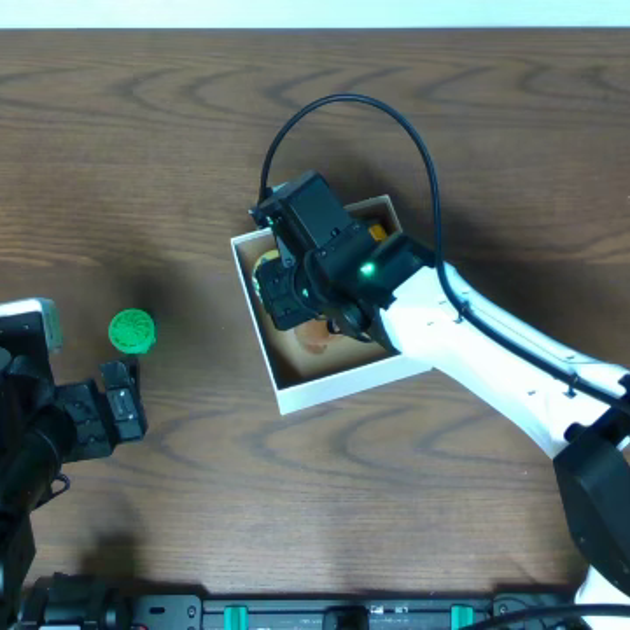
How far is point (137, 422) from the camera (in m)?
0.618
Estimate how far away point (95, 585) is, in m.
0.710
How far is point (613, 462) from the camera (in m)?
0.444
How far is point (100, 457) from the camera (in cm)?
60.9
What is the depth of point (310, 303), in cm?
73.2
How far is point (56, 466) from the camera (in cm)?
56.7
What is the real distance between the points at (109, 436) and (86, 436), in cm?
1.7
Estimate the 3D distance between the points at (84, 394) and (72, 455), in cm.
5.7
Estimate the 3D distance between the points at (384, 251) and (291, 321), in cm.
17.6
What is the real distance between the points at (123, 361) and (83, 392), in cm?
3.9
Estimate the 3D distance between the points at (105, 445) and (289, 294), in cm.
24.2
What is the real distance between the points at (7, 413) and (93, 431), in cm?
11.3
